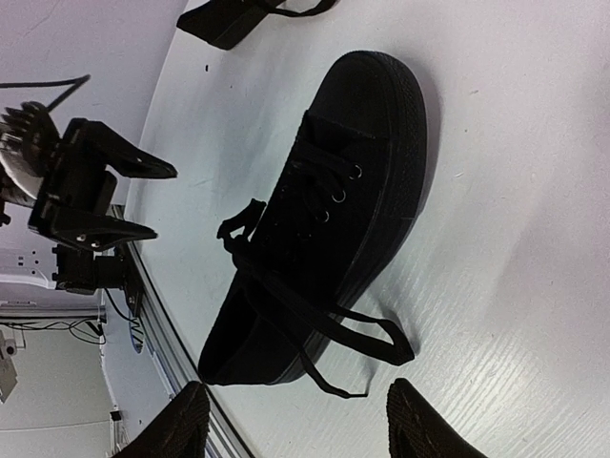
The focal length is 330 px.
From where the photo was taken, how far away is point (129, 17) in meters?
0.502

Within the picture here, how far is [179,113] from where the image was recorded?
0.470 meters

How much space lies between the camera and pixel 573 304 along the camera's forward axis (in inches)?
4.64

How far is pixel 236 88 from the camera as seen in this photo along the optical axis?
34.8 cm

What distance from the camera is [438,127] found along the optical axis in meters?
0.178

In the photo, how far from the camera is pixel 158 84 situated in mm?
575

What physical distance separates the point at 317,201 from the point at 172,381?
37.0 cm

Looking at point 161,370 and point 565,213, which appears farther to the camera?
point 161,370

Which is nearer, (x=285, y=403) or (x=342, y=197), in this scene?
(x=342, y=197)

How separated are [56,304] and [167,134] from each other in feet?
1.848

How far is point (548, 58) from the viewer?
12.6cm

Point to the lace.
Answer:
(357, 329)

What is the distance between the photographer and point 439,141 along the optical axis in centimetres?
17.8

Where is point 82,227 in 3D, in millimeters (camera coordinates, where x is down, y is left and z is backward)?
(-1, 156, -203)

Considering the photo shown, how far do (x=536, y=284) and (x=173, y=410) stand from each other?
16.5cm

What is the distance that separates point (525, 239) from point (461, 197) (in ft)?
0.142

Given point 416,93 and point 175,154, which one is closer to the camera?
point 416,93

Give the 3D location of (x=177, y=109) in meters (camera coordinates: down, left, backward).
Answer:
(-0.192, 0.192, -0.479)
